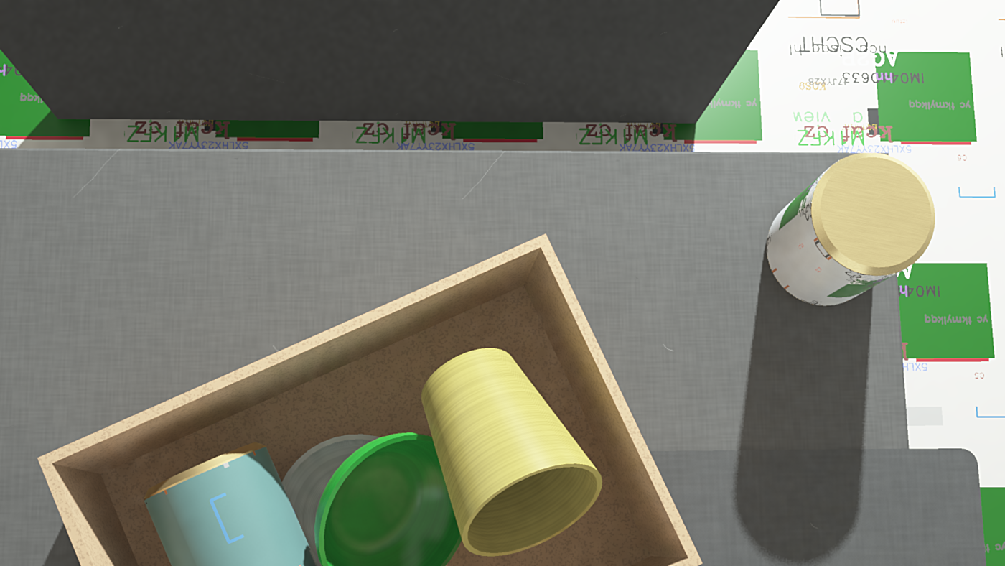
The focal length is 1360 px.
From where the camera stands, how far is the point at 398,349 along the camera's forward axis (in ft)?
2.838

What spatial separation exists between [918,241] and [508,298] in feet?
0.836

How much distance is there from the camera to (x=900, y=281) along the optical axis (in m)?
1.560

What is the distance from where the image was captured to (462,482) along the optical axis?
720 mm

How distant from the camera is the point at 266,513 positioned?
755 mm

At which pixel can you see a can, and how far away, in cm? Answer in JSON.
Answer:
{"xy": [851, 229], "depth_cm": 78.9}

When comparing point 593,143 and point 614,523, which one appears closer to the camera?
point 614,523

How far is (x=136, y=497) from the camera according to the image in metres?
0.837

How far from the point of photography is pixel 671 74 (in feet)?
4.634

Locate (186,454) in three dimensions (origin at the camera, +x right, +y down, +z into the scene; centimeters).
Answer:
(-19.6, 10.6, 84.4)

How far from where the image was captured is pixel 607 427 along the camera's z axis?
31.64 inches

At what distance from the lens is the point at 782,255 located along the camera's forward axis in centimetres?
86.0

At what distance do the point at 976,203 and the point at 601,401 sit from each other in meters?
0.951

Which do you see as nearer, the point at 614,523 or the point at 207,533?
the point at 207,533

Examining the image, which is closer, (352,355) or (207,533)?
(207,533)

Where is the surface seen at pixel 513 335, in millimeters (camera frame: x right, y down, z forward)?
(7, 33, 872)

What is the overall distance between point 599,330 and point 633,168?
0.111 meters

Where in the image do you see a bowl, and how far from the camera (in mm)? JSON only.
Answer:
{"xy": [388, 507], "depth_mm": 806}

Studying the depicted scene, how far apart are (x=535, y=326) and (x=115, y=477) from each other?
0.278 m
